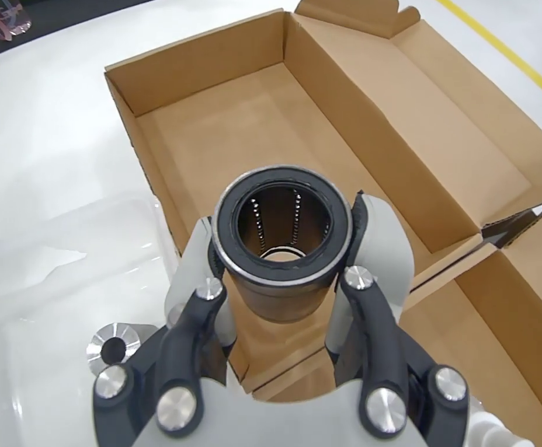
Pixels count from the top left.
**I want to know how far the surface at <233, 44> is from the camera. In m, please. Roughly is fine. Number only.**
0.31

**Where along the depth axis is the surface at <430, 21>, counting from the camera, in m? Roughly is fine. Number only.**
1.34

**How far into the scene is the surface at <529, 165>, counting from the camera, in m? Roughly is fine. Number only.**
0.31

**From where the camera sits, does the surface at <498, 213> lie nearer than the surface at <109, 0>? (Y/N)**
Y

**Given the surface at <270, 359> and the surface at <267, 128>, return the one closer to the camera.**
surface at <270, 359>

